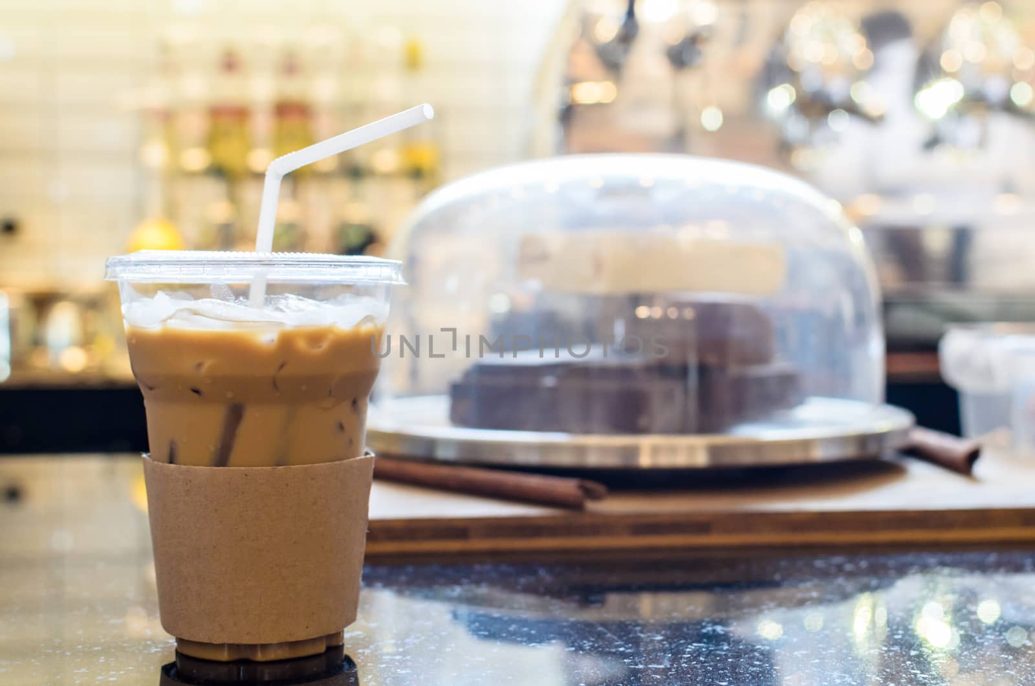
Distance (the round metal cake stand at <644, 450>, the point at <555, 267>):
133 millimetres
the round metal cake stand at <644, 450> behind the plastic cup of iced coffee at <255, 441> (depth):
223 millimetres
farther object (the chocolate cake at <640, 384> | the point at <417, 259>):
The point at <417, 259>
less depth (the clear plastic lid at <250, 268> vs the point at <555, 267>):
The clear plastic lid at <250, 268>
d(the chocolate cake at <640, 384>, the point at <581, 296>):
69 millimetres
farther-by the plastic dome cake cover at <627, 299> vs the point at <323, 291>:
285 millimetres
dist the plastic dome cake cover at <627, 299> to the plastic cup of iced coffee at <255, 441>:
333 millimetres
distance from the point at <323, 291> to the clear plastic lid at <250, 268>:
28 millimetres
